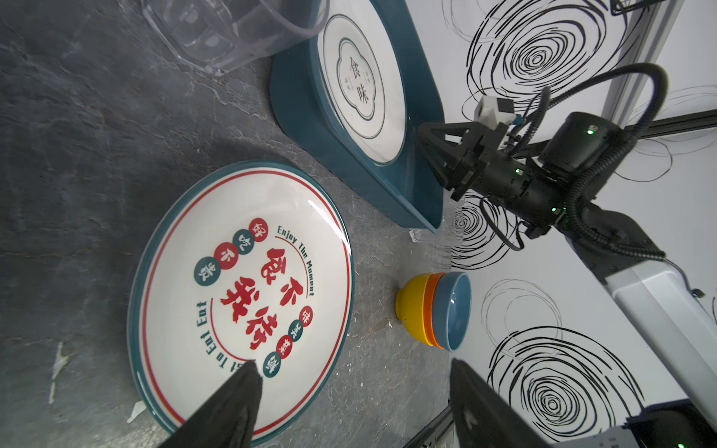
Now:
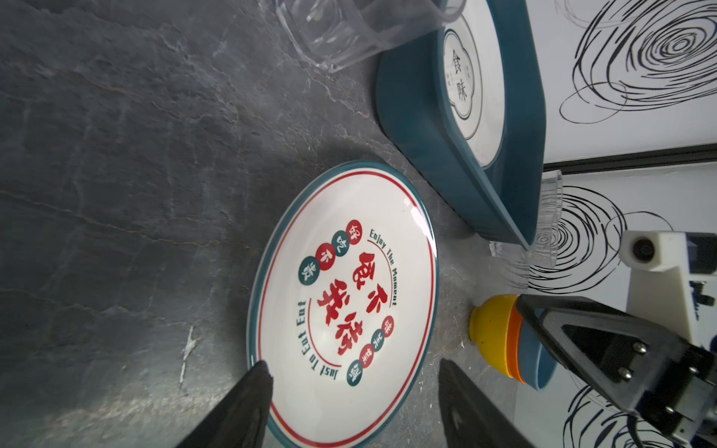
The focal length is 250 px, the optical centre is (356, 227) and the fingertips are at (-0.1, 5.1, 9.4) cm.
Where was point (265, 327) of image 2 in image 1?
[151, 334]
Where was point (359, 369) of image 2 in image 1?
[276, 360]
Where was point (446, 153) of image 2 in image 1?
[344, 152]
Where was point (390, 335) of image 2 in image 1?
[310, 324]
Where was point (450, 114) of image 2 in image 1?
[332, 117]
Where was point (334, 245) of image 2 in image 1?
[236, 244]
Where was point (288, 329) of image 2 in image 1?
[187, 331]
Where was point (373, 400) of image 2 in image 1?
[294, 388]
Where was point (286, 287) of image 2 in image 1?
[179, 290]
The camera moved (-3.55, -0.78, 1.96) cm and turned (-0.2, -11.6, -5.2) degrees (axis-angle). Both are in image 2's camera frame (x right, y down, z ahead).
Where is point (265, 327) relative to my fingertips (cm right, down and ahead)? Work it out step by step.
In image 1: (151, 334)
Lens distortion: small
With the camera's turn undone = (151, 334) rotated by (0.2, 11.6, 5.2) degrees = (217, 305)
Parallax in x = 217 - 265 = -48 px
Pixels from centre = 217 - 356 = -139 px
Depth = (focal length * move right - pixels from centre * move ahead) / parallax = (250 * (-3.55) - (-139) * 1.96) / (-48) = (-887.5 - (-272.44)) / (-48) = -615.06 / (-48) = 12.8 cm
Right of the camera ~ -4.7 cm
Down from the camera ~ 4.8 cm
Offset = (right, down, depth) - fingertips = (-4.7, 4.8, 12.8) - (-0.1, 5.1, 9.4) = (-4.6, -0.3, 3.4) cm
Would the fingertips close on that exact spot? no
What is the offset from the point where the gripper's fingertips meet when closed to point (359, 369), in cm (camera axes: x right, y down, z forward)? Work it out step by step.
In image 1: (276, 360)
Lens distortion: small
With the camera's turn undone = (276, 360) rotated by (0.2, 11.6, 5.2) degrees = (318, 348)
Parallax in x = 318 - 359 = -41 px
Pixels from centre = 318 - 356 = -38 px
Depth = (focal length * move right - pixels from centre * move ahead) / parallax = (250 * (-3.55) - (-38) * 1.96) / (-41) = (-887.5 - (-74.48)) / (-41) = -813.02 / (-41) = 19.8 cm
Right of the camera ~ 0.2 cm
Down from the camera ~ 10.4 cm
Offset = (right, down, depth) - fingertips = (0.2, 10.4, 19.8) - (-0.1, 5.1, 9.4) = (0.3, 5.3, 10.4) cm
Would the fingertips close on that exact spot? no
